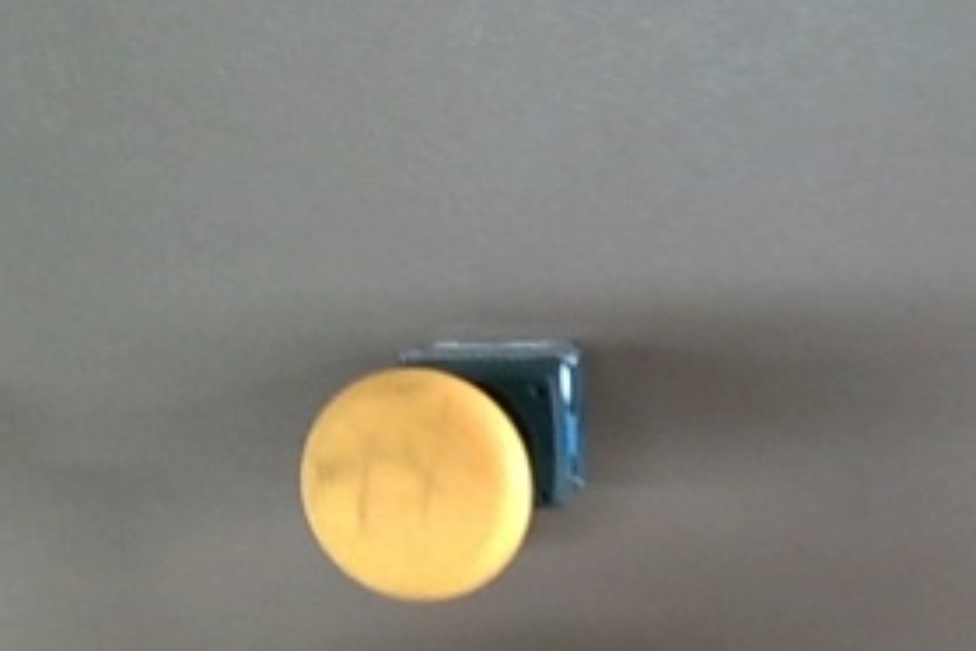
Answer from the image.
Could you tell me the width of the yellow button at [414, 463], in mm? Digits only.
38
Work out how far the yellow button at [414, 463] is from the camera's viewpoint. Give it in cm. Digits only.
22.1
